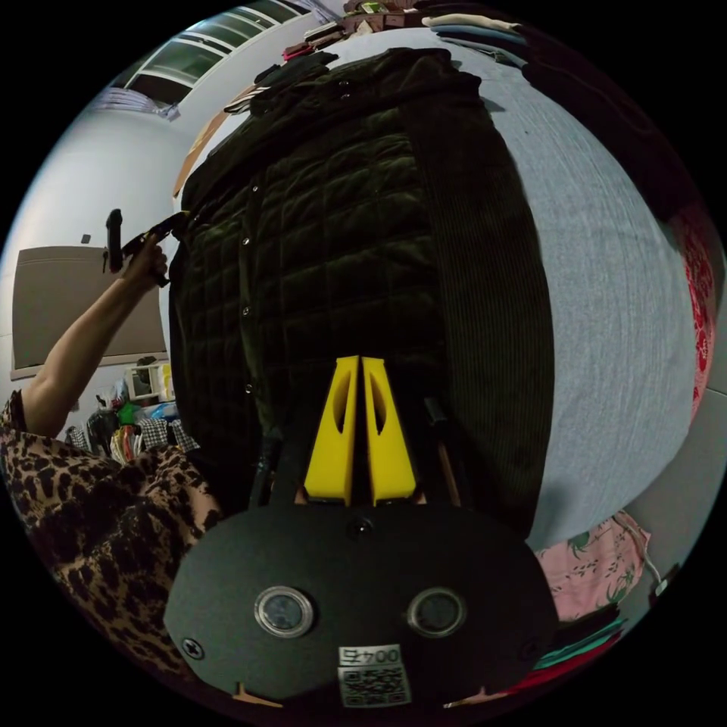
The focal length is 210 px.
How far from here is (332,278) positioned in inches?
6.84

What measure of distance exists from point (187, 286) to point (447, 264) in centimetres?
42.8

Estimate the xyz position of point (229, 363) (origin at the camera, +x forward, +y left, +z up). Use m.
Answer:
(0.246, 0.180, 0.008)

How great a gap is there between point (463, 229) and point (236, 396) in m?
0.305

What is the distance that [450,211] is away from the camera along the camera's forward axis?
128mm

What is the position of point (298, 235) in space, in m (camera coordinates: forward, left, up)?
(0.183, 0.068, 0.136)

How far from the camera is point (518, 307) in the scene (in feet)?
0.395

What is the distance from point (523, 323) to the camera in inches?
4.73

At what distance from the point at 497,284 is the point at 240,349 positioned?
0.891 ft

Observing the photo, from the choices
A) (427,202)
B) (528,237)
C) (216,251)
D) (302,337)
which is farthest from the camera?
(216,251)

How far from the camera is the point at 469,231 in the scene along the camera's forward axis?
126 millimetres

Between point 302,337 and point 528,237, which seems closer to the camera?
point 528,237

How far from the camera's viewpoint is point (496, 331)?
12.9 centimetres

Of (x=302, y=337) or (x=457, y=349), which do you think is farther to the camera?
(x=302, y=337)

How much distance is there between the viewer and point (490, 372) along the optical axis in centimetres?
13.5

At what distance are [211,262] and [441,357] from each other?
34.9cm

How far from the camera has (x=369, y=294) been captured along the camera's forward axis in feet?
0.534

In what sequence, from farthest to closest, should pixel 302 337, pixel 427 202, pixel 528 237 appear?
pixel 302 337
pixel 427 202
pixel 528 237

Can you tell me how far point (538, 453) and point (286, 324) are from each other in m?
0.252

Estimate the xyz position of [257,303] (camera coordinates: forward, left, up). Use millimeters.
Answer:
(212, 121, 74)

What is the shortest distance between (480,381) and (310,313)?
0.504 ft

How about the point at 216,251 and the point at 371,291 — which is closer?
the point at 371,291

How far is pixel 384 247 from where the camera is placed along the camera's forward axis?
0.153 meters
